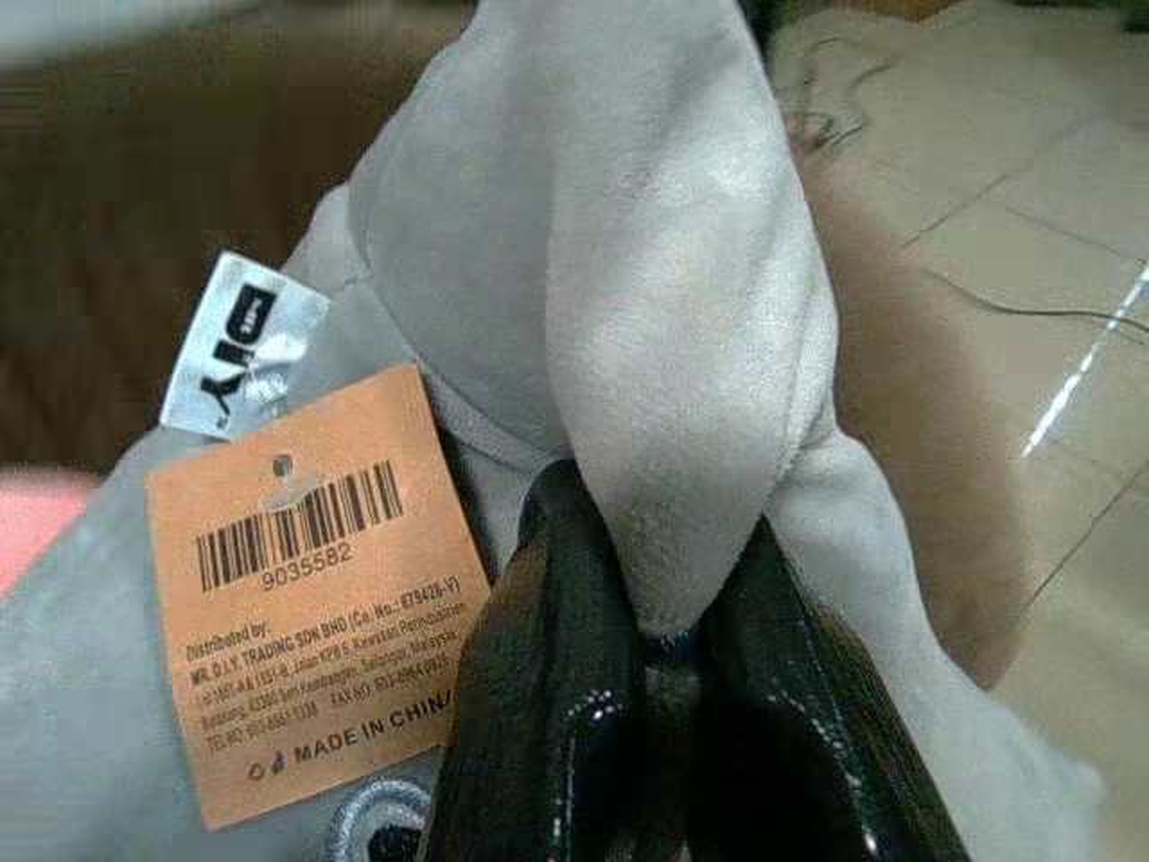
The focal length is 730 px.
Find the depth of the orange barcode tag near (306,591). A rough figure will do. 11 centimeters
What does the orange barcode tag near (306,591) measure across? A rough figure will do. 5 centimeters
